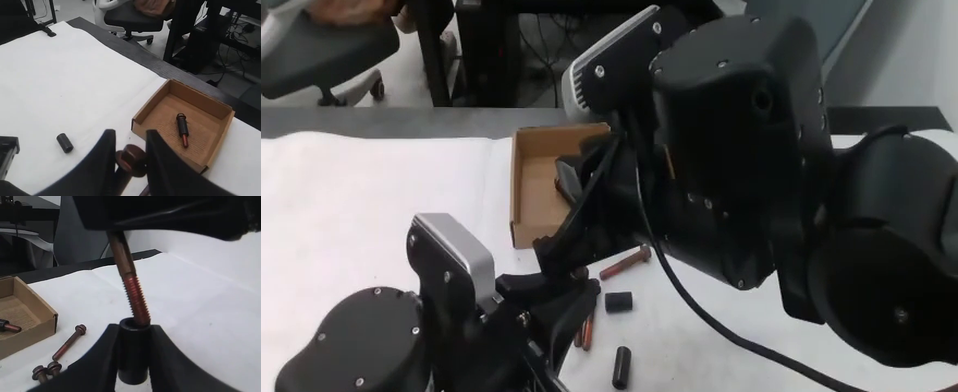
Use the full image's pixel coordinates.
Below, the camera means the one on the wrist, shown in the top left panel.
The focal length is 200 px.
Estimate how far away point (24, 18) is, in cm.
101.2
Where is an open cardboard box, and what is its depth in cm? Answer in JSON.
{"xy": [147, 107], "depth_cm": 41.2}
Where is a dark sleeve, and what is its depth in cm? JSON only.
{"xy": [182, 128], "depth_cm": 40.4}
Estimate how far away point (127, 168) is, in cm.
10.9
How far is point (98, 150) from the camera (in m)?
0.09
